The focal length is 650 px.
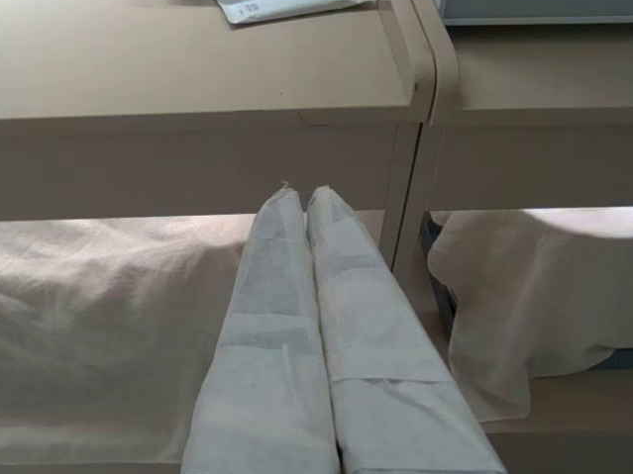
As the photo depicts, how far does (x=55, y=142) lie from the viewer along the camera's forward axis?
0.428 meters

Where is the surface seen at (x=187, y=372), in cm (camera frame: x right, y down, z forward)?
(-15.5, 16.1, 75.8)

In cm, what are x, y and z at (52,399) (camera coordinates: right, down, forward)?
(-32.7, 20.0, 76.7)

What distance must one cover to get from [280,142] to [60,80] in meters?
0.163

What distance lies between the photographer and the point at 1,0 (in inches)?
20.74

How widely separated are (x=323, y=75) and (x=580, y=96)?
174 millimetres

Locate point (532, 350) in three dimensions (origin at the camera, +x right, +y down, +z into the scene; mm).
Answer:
(259, 138, 813)

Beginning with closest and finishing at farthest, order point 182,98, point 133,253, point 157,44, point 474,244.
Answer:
point 182,98, point 157,44, point 133,253, point 474,244

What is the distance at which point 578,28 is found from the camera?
1.699 feet

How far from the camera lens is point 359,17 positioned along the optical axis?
0.517m

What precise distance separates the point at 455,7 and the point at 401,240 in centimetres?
18.5

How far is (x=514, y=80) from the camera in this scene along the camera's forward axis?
46.8 cm

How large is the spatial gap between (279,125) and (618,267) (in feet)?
1.602

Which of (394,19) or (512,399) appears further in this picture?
(512,399)

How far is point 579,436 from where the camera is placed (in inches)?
33.18

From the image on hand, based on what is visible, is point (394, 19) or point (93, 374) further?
point (93, 374)

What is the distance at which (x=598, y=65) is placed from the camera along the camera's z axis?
485 mm

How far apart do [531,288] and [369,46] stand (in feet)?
1.313

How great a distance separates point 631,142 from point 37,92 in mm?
416

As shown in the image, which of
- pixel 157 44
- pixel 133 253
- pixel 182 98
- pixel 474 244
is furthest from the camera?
pixel 474 244

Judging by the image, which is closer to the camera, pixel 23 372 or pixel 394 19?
pixel 394 19

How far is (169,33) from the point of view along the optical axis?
0.493 meters

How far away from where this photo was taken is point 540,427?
32.63 inches
